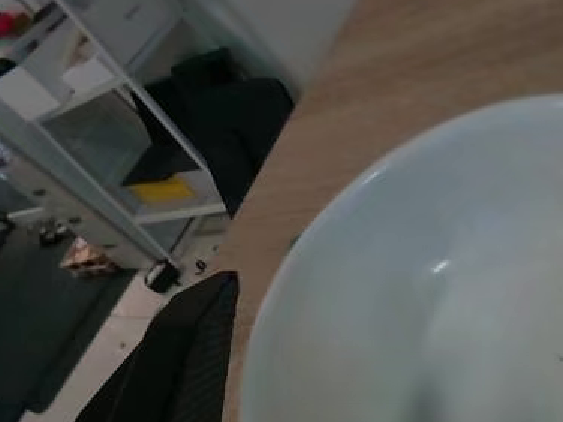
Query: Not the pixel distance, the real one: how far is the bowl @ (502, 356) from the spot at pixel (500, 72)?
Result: The Euclidean distance from the bowl @ (502, 356) to the spot at pixel (500, 72) measures 15.0 centimeters.
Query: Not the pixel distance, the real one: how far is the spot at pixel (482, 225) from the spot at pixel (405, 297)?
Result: The Euclidean distance from the spot at pixel (482, 225) to the spot at pixel (405, 297) measures 3.6 centimeters.
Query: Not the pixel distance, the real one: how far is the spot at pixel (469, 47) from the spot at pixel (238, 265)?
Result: The Euclidean distance from the spot at pixel (469, 47) to the spot at pixel (238, 265) measures 16.0 centimeters.
